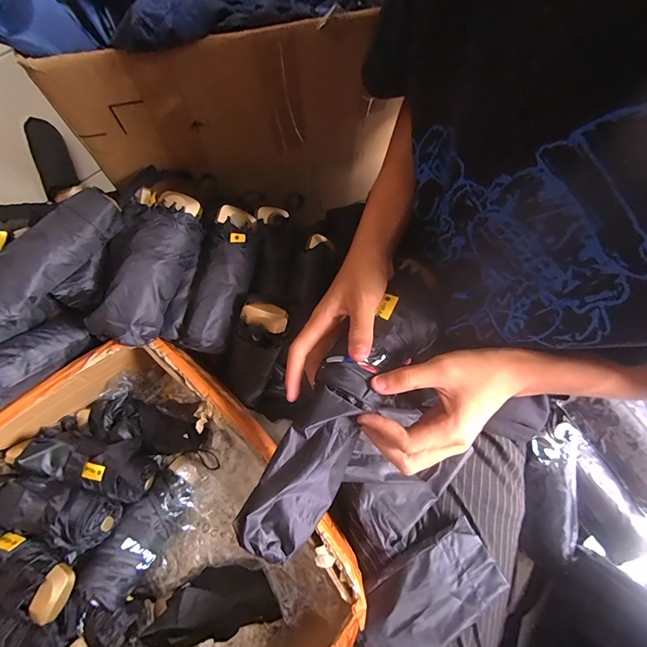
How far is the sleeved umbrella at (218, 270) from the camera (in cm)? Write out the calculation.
Endpoints: (242, 209), (201, 354)
True span ≈ 17.1 cm
Apparent span = √((242 − 201)² + (354 − 209)²) = 151 px
Focal length ≈ 360 px
Distance from the camera = focal length × true span ÷ apparent span = 360 × 17.1 ÷ 151 = 40.8 cm
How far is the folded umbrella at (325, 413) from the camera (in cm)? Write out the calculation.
Endpoints: (428, 271), (250, 553)
True span ≈ 29.7 cm
Apparent span = √((428 − 250)² + (553 − 271)²) = 333 px
Distance from the camera = focal length × true span ÷ apparent span = 360 × 29.7 ÷ 333 = 32.1 cm
